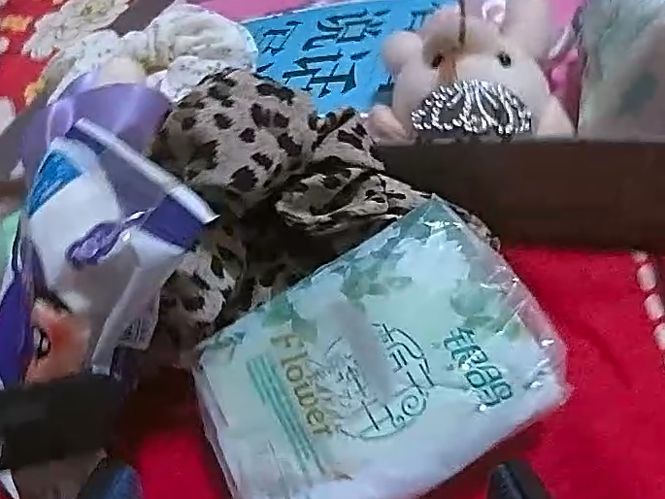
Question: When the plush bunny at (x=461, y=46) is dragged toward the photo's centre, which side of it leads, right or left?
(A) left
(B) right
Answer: A

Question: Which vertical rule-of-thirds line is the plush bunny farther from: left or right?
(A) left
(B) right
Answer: A

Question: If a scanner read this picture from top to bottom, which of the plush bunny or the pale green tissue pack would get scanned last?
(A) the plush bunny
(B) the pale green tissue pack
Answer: B

